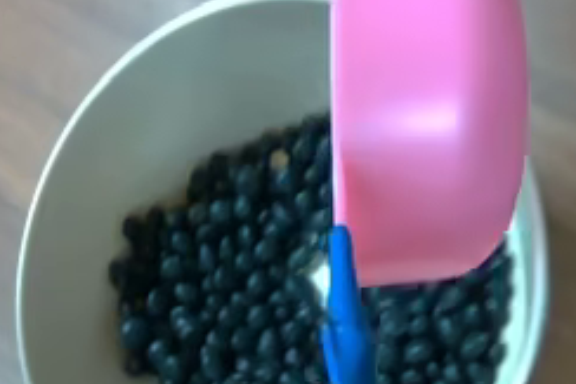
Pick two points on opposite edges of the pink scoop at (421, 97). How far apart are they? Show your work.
Real size: about 3.5 cm
Opposite edges: (331, 97), (527, 97)
Apparent size = 527 - 331 = 196 px
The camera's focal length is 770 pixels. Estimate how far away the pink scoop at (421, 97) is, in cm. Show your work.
Depth = focal length * real size / apparent size = 770 * 3.5 / 196 = 13.8 cm
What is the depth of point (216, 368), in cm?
26.0
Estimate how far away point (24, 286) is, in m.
0.246
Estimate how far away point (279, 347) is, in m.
0.262
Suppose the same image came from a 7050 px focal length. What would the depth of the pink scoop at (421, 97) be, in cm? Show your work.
Depth = focal length * real size / apparent size = 7050 * 3.5 / 196 = 125.9 cm
